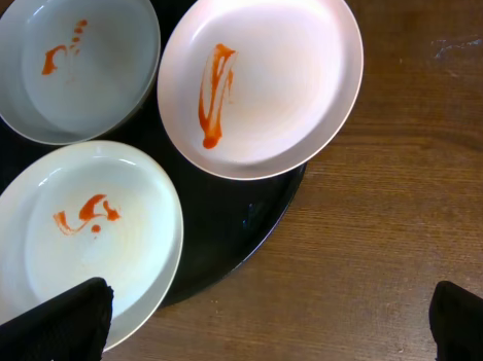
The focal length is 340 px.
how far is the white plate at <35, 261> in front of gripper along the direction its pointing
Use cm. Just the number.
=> 16.9
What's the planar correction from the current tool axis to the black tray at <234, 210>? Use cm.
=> 3.3 to the left / 8.4 down
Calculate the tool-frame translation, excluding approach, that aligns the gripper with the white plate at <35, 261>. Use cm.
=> 21.4 to the left / 12.7 down
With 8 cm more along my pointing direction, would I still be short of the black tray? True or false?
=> true
